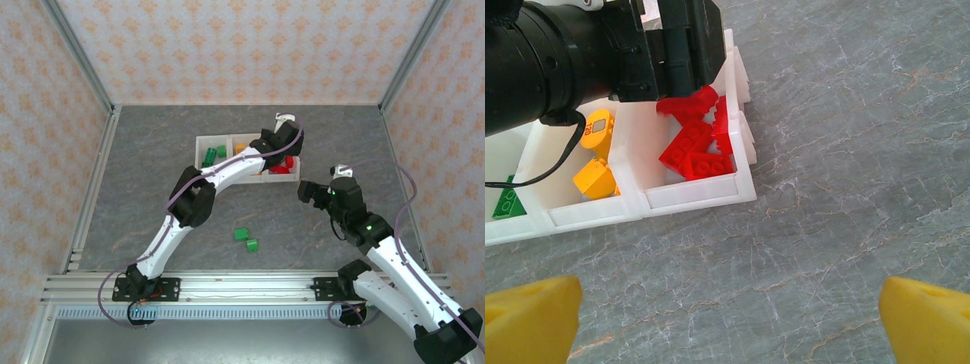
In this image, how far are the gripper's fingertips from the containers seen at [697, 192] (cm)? 19.1 centimeters
